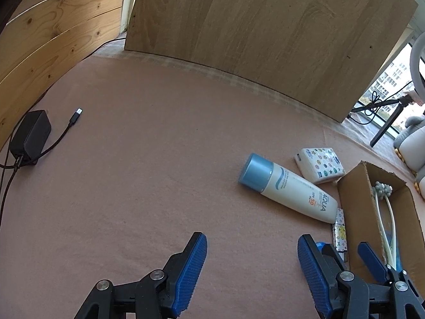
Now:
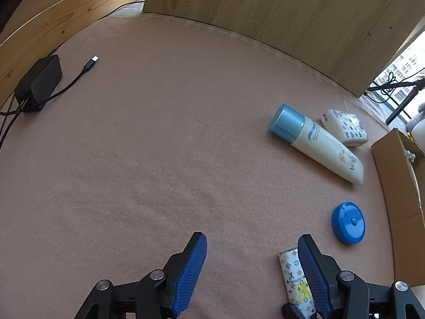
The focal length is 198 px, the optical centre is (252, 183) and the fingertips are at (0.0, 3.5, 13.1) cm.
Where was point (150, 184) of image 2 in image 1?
[134, 241]
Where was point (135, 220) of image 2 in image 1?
[124, 271]
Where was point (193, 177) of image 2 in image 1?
[168, 233]
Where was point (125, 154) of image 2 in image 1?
[111, 214]
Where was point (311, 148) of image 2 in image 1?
[280, 196]
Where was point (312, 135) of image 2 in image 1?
[279, 183]
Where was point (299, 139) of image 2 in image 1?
[267, 189]
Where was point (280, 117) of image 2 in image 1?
[249, 168]
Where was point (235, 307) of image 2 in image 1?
out of view
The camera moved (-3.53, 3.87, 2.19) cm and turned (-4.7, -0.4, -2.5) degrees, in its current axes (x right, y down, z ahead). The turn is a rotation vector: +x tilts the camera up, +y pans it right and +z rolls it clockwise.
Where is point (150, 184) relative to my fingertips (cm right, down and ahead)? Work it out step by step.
In image 1: (134, 241)
Lens distortion: too large to triangulate
Estimated depth ≈ 15.7 cm
Right of the camera ≈ -8.8 cm
Down from the camera ≈ 0.1 cm
Offset = (right, down, depth) - fingertips = (-8.8, 0.1, 15.7) - (0.0, 3.5, 13.1) = (-8.8, -3.4, 2.6) cm
Is that point where the fingertips would close? no
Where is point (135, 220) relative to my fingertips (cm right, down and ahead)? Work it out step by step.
In image 1: (124, 271)
Lens distortion: too large to triangulate
Estimated depth ≈ 14.0 cm
Right of the camera ≈ -9.5 cm
Down from the camera ≈ 3.0 cm
Offset = (right, down, depth) - fingertips = (-9.5, 3.0, 14.0) - (0.0, 3.5, 13.1) = (-9.5, -0.5, 0.9) cm
Is that point where the fingertips would close? no
